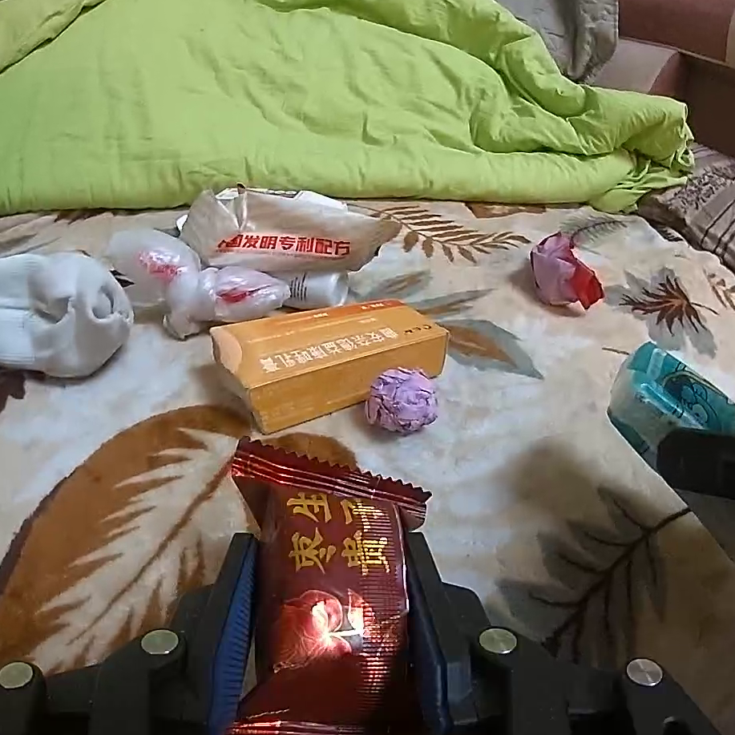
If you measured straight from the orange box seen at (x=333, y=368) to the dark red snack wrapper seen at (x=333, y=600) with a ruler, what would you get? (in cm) 13.0 cm
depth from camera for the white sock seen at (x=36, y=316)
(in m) 0.201 m
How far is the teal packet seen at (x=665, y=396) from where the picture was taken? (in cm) 13.3 cm
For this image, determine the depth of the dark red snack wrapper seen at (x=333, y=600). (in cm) 9.0 cm
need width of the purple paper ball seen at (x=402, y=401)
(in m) 0.029 m
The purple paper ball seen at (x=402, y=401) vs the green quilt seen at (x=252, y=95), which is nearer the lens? The purple paper ball
